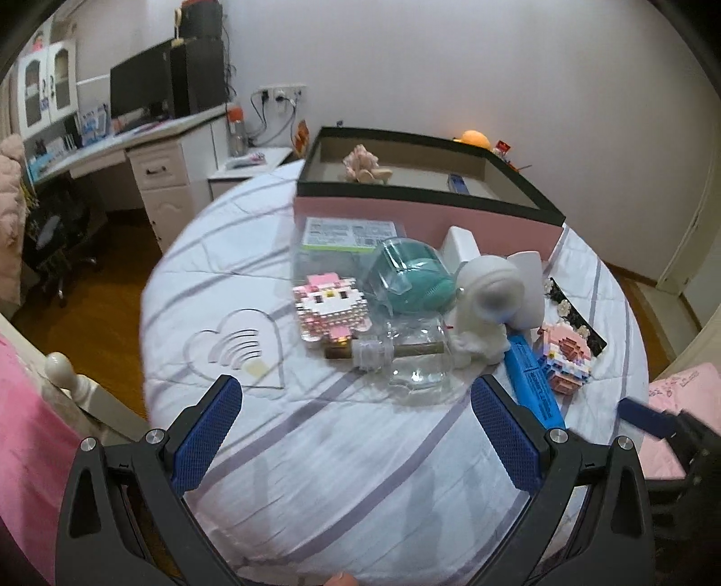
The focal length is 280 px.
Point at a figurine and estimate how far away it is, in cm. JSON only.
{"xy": [331, 310], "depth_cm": 16.4}
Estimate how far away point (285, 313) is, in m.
0.188
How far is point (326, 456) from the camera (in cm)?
12.4
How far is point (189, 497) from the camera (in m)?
0.100
